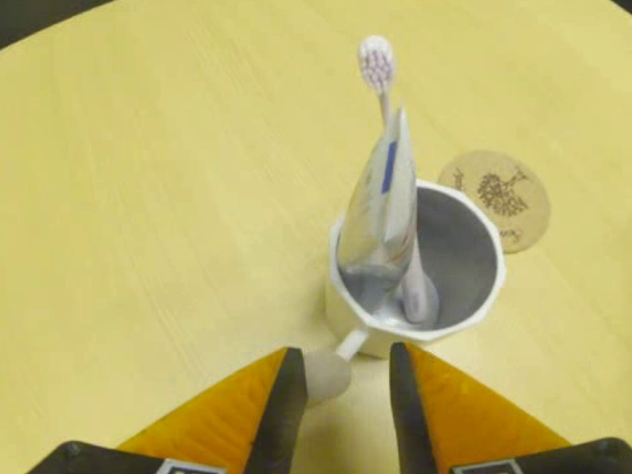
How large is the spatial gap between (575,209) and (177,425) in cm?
26.8

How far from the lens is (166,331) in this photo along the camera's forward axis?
0.216m

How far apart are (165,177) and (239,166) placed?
5.0cm

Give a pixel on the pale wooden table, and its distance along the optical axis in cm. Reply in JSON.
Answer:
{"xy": [94, 197], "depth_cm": 25.4}

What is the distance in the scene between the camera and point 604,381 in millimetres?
197

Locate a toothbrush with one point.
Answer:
[376,65]

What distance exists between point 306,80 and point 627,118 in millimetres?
284

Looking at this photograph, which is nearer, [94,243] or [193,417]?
[193,417]

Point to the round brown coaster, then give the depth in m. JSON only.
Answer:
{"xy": [497, 197], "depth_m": 0.253}

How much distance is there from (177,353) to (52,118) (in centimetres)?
24.6

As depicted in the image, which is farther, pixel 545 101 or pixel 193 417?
pixel 545 101

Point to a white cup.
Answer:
[474,298]

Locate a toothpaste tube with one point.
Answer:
(384, 205)

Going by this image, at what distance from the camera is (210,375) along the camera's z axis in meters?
0.206

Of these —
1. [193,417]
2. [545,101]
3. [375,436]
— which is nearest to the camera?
[193,417]

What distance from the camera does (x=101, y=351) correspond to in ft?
0.691

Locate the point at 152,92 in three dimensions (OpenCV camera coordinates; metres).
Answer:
(-0.133, -0.125, 0.297)

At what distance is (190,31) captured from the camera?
1.102 ft

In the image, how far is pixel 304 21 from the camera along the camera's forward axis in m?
0.336

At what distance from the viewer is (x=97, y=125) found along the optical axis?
11.17 inches

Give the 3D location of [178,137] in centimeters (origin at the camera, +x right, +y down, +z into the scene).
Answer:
(-9.7, -7.6, 27.5)

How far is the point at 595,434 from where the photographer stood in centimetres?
18.4
